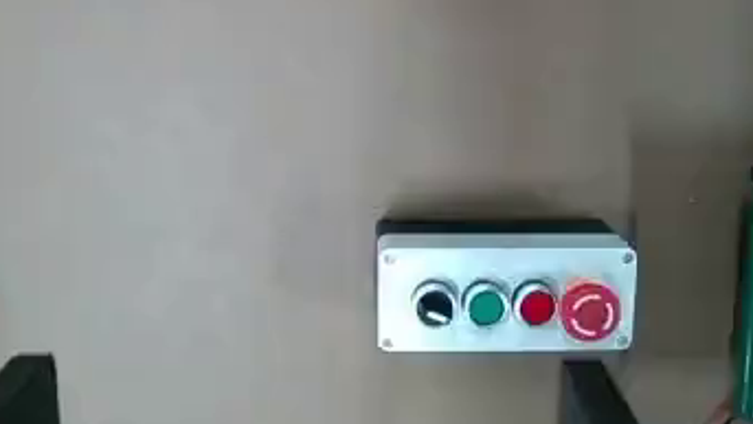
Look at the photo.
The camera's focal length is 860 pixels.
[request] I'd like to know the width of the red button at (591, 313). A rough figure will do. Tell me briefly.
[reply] Probably around 4 cm.
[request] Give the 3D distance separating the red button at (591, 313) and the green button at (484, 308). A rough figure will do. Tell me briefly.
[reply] About 7 cm apart.
